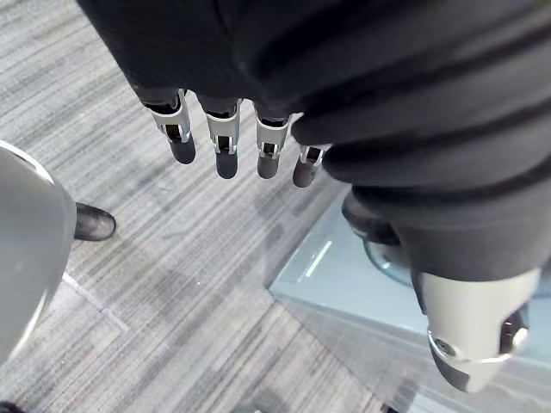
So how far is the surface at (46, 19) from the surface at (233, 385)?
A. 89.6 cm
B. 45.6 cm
A. 89.6 cm
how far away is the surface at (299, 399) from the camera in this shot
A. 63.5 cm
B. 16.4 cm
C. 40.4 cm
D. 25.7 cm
A. 63.5 cm
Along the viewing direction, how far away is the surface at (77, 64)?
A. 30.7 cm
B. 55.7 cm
B. 55.7 cm
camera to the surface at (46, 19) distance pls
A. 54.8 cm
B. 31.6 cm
A. 54.8 cm
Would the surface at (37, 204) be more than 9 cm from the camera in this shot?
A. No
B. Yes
B. Yes
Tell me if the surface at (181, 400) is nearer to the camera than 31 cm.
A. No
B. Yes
A. No
